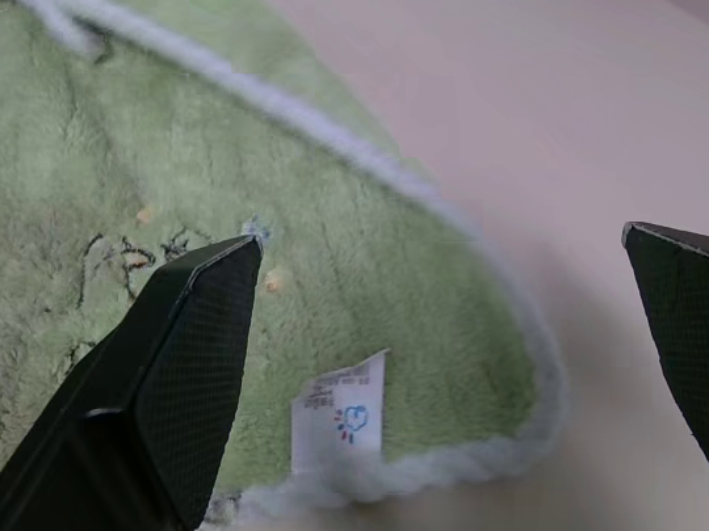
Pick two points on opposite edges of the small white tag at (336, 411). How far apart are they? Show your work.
Real span ≈ 2.3 cm
Edges: (292, 411), (381, 411)
Span in pixels = 381 - 292 = 89 px
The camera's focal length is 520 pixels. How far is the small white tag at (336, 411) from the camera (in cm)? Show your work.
Depth = focal length * real span / span in pixels = 520 * 2.3 / 89 = 13.4 cm
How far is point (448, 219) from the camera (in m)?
0.18
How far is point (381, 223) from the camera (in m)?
0.18
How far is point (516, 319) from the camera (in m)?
0.16
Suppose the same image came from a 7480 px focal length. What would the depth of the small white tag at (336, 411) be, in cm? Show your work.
Depth = focal length * real span / span in pixels = 7480 * 2.3 / 89 = 193.3 cm
